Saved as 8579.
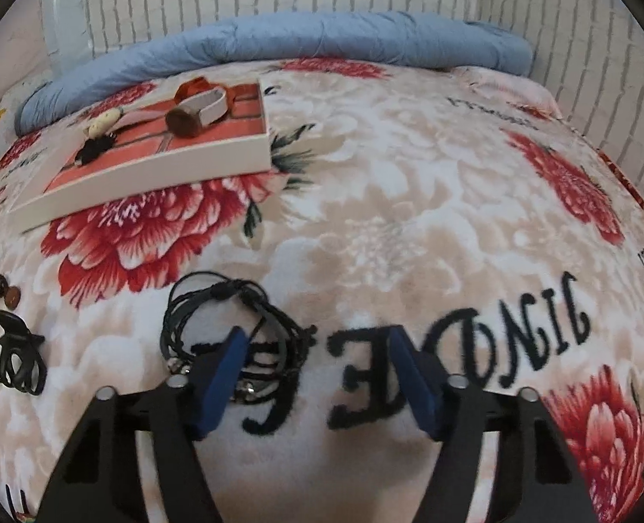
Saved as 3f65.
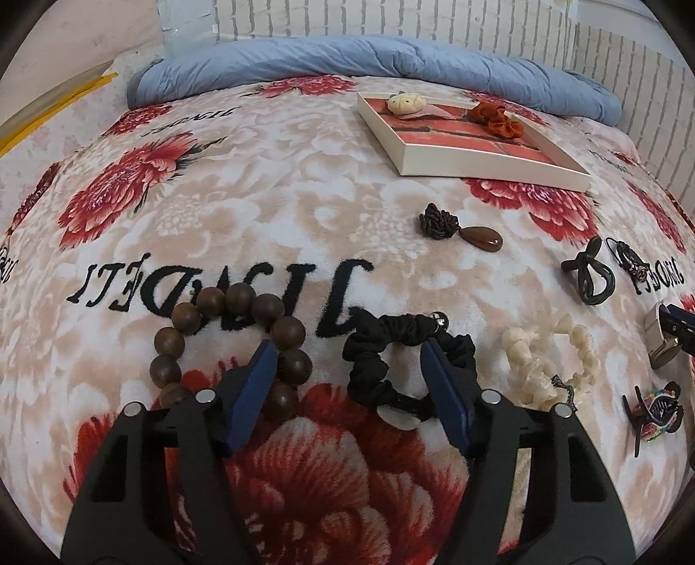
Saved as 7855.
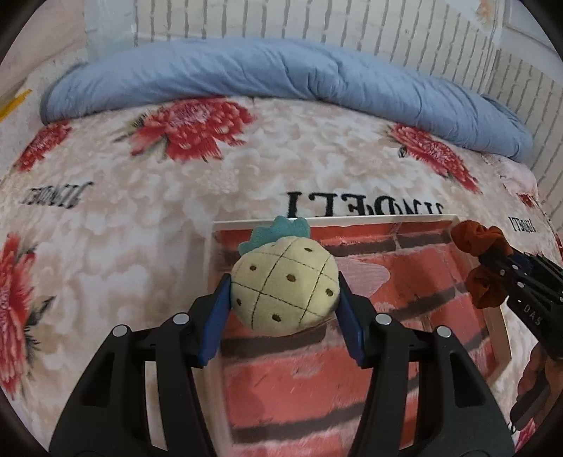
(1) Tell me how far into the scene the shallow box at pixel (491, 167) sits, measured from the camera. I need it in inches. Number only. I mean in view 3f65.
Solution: 10
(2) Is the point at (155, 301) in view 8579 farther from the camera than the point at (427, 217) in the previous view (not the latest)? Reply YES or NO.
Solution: NO
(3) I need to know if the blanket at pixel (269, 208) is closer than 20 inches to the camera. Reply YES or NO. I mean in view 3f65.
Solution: YES
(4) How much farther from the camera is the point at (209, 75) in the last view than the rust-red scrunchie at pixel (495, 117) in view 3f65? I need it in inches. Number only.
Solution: 2
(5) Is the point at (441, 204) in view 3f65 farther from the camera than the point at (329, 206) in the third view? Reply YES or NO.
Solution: NO
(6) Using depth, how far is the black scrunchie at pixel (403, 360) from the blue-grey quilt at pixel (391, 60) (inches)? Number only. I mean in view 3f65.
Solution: 34
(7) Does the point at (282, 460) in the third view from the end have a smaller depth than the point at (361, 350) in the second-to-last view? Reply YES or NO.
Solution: YES
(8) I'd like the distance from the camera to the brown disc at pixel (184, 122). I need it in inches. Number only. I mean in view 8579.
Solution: 9
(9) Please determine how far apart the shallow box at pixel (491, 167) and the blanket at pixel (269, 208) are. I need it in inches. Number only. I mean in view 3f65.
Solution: 9
